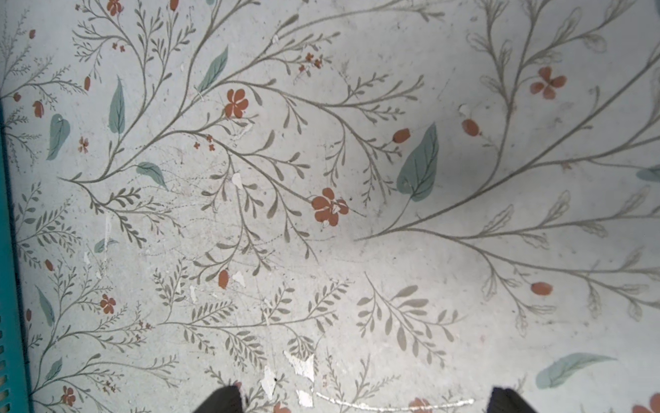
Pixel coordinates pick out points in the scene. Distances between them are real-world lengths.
[request] Calculate the distance from pixel (433,262) to pixel (544,77).
[reply] 9 cm
[request] What's the depth to pixel (541,317)?
[reply] 13 cm
[request] In the actual world, pixel (615,98) is how far from pixel (541,317)?
[reply] 9 cm
[request] How much greater is the camera distance to pixel (143,339) than to pixel (457,233)?
[reply] 9 cm
